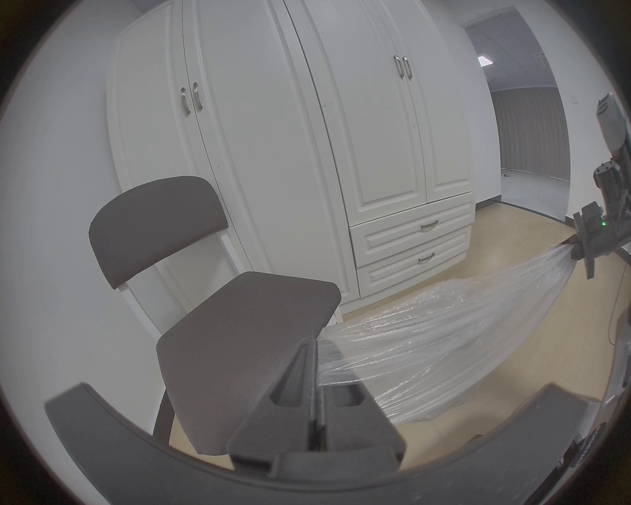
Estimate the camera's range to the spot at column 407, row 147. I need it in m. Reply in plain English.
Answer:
The spot at column 407, row 147 lies at roughly 0.553 m from the camera.
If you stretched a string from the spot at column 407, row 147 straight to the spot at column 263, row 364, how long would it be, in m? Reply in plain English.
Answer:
The distance separating the spot at column 407, row 147 and the spot at column 263, row 364 is roughly 0.806 m.
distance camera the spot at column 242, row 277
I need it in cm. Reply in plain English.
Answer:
Looking through the camera, the spot at column 242, row 277 is about 50.4 cm away.
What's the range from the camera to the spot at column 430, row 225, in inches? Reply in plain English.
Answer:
From where the picture was taken, the spot at column 430, row 225 is about 27.0 in away.
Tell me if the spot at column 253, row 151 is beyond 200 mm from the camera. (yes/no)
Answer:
yes
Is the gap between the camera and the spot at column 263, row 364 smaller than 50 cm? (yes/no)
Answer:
yes
